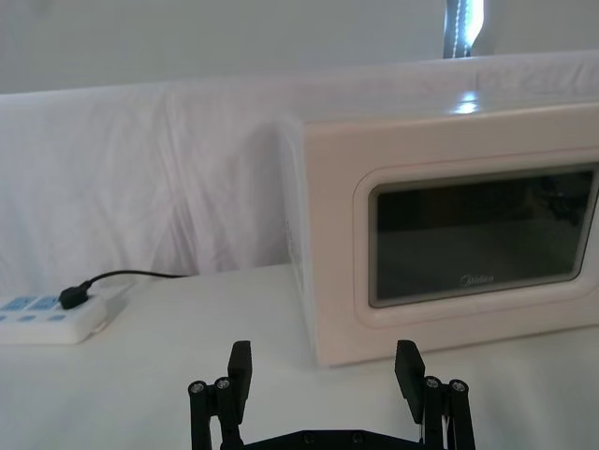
Depth to the surface at 468,236, please.
347 millimetres.
How far does the white power strip seen at 47,320 lie from the point of view of this shot?
462 millimetres.
If I'm looking through this camera, how far away is the surface at 405,207?
325 millimetres.
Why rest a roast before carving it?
Resting helps the meat keep its juices when it is cut.
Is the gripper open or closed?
The gripper is open.
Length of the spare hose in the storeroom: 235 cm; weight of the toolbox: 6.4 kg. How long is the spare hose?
235 cm
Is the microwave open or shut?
Shut
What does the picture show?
A black robot gripper faces a pale Midea microwave on a white surface, with a plugged-in power strip to the left and a white cloth behind.
Depth check: is the door seen at 477,235 in front of the surface at 104,32 from the camera's point of view?
Yes.
